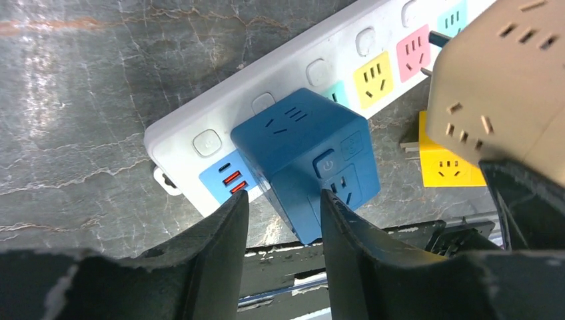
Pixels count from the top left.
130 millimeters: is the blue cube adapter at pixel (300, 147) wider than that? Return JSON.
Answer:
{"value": false}
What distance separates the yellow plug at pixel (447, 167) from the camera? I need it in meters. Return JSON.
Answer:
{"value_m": 0.272}
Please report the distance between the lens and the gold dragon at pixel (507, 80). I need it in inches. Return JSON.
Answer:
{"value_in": 3.7}
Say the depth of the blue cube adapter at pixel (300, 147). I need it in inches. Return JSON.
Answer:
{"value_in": 5.5}
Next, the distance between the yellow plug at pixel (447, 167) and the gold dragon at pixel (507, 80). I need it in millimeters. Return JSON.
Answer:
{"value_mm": 199}
